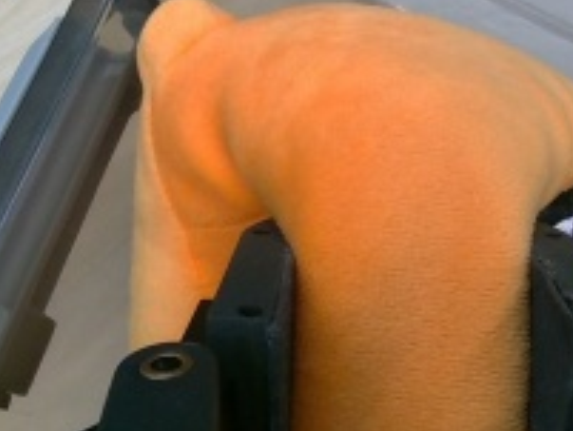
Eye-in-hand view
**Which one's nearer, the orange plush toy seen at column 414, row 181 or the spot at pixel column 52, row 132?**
the orange plush toy seen at column 414, row 181

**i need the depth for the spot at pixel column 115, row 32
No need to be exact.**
14 cm

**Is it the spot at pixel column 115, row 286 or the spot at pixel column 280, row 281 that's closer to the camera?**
the spot at pixel column 280, row 281

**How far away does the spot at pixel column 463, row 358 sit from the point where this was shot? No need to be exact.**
8 cm

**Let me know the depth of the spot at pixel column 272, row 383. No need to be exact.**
7 cm

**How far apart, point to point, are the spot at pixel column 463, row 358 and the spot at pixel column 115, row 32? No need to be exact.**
10 cm

